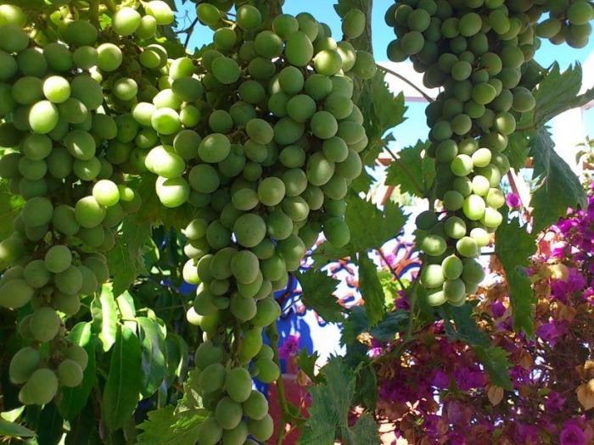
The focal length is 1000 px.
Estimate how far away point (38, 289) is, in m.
0.56
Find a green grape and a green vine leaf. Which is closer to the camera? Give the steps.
Green grape: at (24, 364), depth ≈ 54.9 cm
Green vine leaf: at (515, 275), depth ≈ 84.2 cm
Comparison: 54.9 < 84.2
Answer: green grape
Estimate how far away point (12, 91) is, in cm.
57.8
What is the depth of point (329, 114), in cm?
59.5
